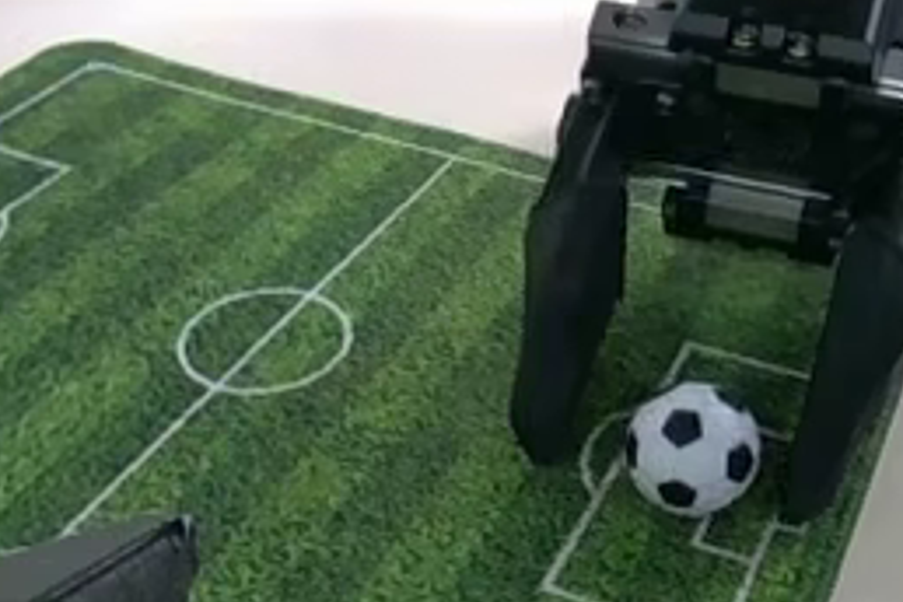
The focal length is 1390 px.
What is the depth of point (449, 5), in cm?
40.9
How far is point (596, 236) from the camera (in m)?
0.240
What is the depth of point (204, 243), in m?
0.292
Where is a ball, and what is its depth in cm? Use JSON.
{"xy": [691, 446], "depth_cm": 22.9}
